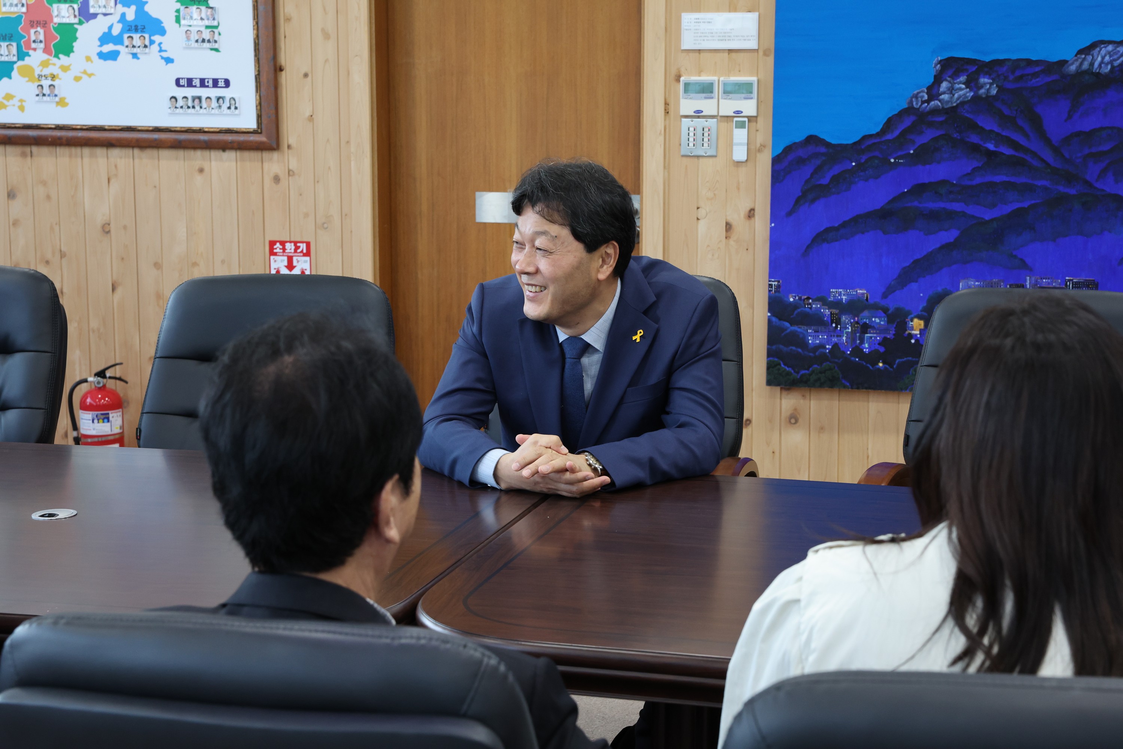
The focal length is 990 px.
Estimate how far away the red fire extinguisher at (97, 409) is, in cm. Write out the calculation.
Opposite edges: (112, 363), (112, 445)
True size ≈ 32.6 cm
Size in pixels = 445 − 363 = 82 px
Depth = focal length × true size ÷ size in pixels = 990 × 32.6 ÷ 82 = 393.6 cm
